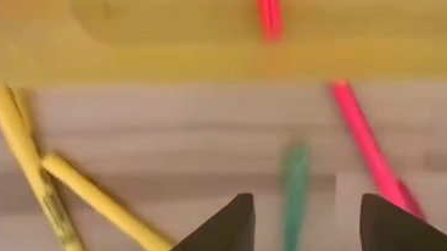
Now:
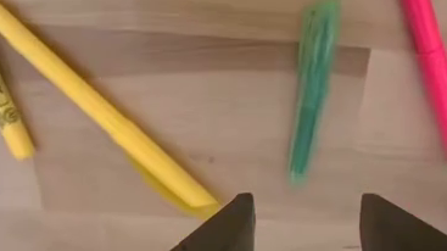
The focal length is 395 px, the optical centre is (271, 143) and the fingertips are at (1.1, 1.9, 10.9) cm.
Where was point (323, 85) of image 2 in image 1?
[303, 202]
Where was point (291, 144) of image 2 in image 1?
[282, 246]
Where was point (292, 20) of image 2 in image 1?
[277, 159]
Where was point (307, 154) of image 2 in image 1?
[294, 250]
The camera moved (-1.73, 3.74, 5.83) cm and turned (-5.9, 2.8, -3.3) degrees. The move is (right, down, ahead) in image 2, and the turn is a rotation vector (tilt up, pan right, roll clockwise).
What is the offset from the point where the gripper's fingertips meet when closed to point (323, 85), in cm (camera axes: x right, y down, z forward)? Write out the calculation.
Match in image 1: (303, 202)
Lens distortion: small
With the camera's turn undone = (303, 202) rotated by (5.9, -2.8, 3.3) degrees = (281, 162)
Parallax in y = 162 - 85 = 77 px
Pixels from centre = 162 - 143 = 19 px
Depth = (focal length * move down - pixels from centre * move ahead) / parallax = (395 * 3.74 - 19 * 5.83) / 77 = (1477.3 - 110.77) / 77 = 1366.53 / 77 = 17.7 cm
Right of the camera = (x - centre x) * depth / focal length = (323 - 271) * 17.7 / 395 = 2.3 cm
Down from the camera = (y - centre y) * depth / focal length = (85 - 143) * 17.7 / 395 = -2.6 cm
Offset = (right, down, depth) - fingertips = (2.3, -2.6, 17.7) - (1.1, 1.9, 10.9) = (1.2, -4.5, 6.8) cm
Would closing now pinch that exact spot? no
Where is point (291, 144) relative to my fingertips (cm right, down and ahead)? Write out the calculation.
Match in image 1: (282, 246)
Lens distortion: small
With the camera's turn undone = (282, 246) rotated by (5.9, -2.8, 3.3) degrees = (258, 203)
Parallax in y = 203 - 144 = 59 px
Pixels from centre = 203 - 143 = 60 px
Depth = (focal length * move down - pixels from centre * move ahead) / parallax = (395 * 3.74 - 60 * 5.83) / 59 = (1477.3 - 349.8) / 59 = 1127.5 / 59 = 19.1 cm
Right of the camera = (x - centre x) * depth / focal length = (291 - 271) * 19.1 / 395 = 1.0 cm
Down from the camera = (y - centre y) * depth / focal length = (144 - 143) * 19.1 / 395 = 0.0 cm
Offset = (right, down, depth) - fingertips = (1.0, 0.0, 19.1) - (1.1, 1.9, 10.9) = (-0.1, -1.9, 8.2) cm
Would closing now pinch that exact spot? no
